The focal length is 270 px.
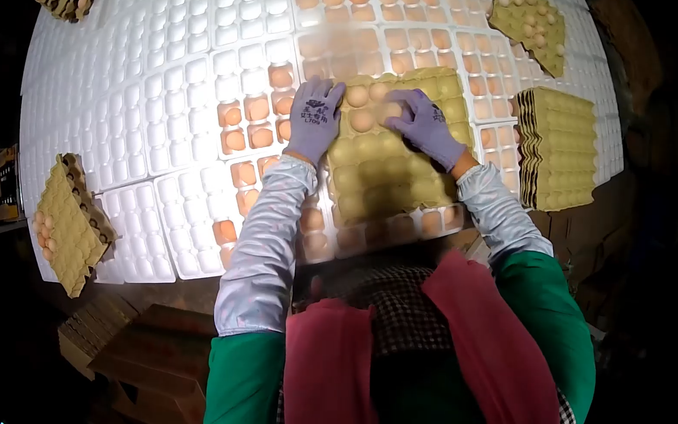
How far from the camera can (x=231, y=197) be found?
50.9 cm

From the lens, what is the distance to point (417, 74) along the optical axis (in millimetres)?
474

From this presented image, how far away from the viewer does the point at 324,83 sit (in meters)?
0.431

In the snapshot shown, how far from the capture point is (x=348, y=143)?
481 millimetres

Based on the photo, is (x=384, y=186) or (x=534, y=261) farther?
(x=384, y=186)

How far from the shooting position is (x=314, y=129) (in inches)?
15.46

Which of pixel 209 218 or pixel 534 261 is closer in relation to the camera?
pixel 534 261

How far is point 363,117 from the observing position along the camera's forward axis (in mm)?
471

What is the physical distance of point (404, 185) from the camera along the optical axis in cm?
52.2

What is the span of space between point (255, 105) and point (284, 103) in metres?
0.062

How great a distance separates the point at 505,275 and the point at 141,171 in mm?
726

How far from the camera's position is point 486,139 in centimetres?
56.3

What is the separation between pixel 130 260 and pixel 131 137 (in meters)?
0.305

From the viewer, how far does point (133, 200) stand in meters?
0.485

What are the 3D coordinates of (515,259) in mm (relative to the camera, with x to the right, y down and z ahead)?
(251, 72, 314)

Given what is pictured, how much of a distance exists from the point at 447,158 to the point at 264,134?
35.6cm

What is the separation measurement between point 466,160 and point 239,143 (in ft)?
1.452

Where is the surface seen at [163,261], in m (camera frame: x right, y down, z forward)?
(-0.420, 0.128, 0.528)

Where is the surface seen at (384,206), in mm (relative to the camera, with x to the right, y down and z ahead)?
(93, -11, 541)

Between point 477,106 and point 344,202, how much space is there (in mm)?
408
